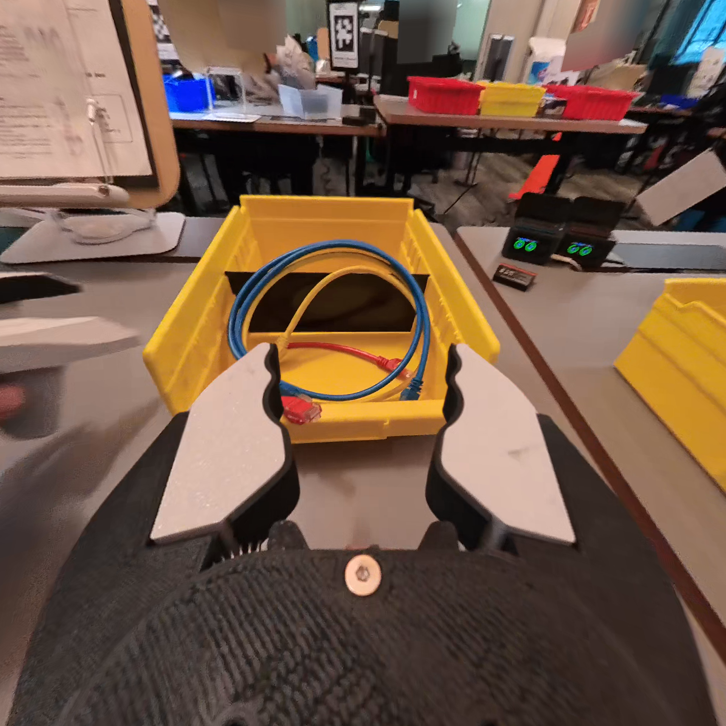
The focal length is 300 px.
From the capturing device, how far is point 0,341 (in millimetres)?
125

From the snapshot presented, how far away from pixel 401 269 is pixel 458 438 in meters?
0.228

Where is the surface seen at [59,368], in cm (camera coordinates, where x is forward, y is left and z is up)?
(14.5, 14.5, -0.3)

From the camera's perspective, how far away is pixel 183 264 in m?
0.445

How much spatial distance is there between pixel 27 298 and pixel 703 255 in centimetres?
93.3

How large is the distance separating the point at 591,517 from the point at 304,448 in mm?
214

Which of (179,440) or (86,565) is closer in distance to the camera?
(86,565)

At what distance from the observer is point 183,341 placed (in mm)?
207

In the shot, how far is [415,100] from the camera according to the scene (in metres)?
1.507

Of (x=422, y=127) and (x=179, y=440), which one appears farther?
(x=422, y=127)

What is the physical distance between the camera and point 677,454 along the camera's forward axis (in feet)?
0.873

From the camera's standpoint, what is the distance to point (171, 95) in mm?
1352

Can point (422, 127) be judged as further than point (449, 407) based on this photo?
Yes

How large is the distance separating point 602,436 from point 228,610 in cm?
32.9

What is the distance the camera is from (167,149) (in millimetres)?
366

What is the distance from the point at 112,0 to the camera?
0.319 metres

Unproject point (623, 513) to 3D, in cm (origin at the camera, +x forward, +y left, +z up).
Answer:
(6.3, -5.4, -3.1)
